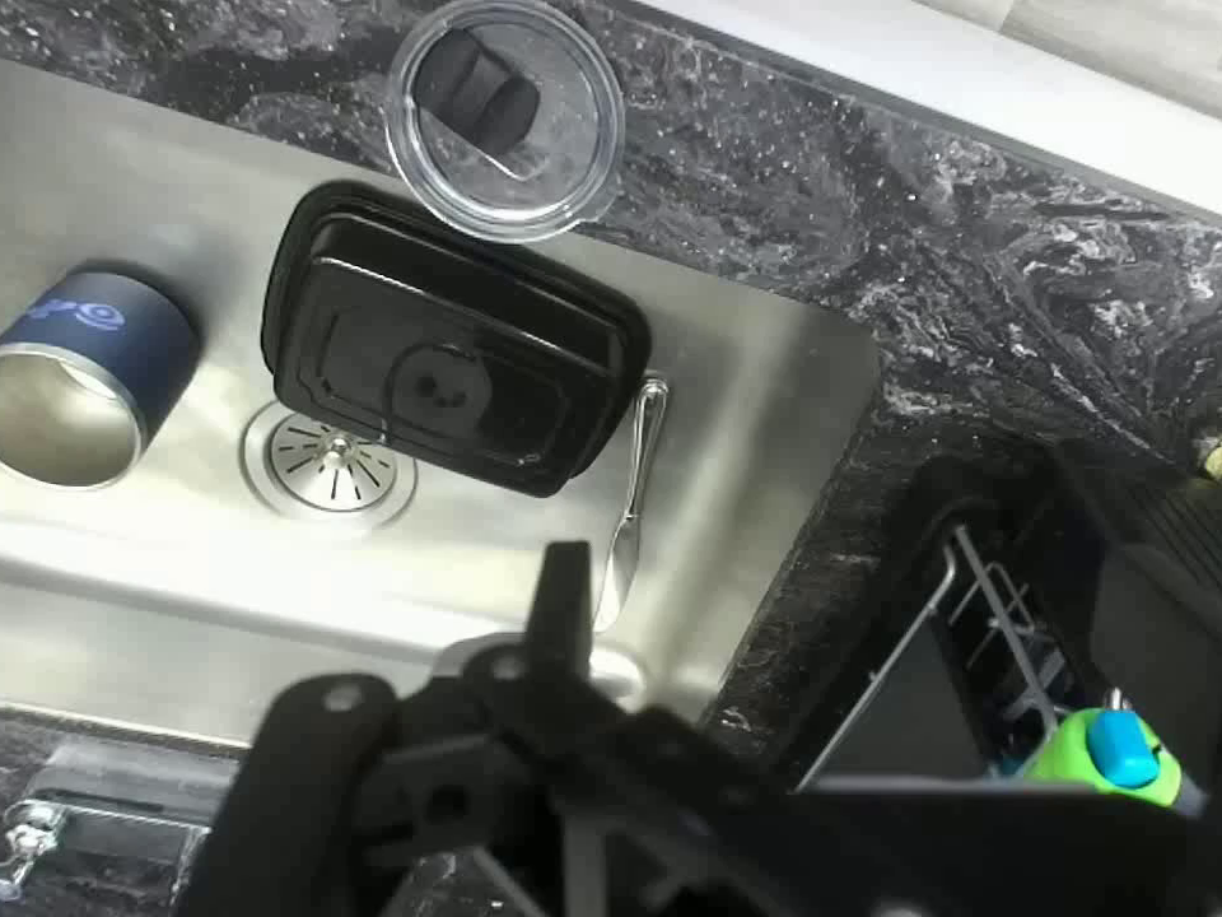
<question>Camera distance of the lid seen at column 507, row 121 (mm)? Roughly is fine.</question>
<answer>363 mm</answer>
<question>How much distance separates the camera from the thermos seen at column 98, row 355 (mm)? Roughly is fine.</question>
<answer>499 mm</answer>
<question>Length of the thermos seen at column 98, row 355 (mm)? Roughly is fine.</question>
<answer>130 mm</answer>
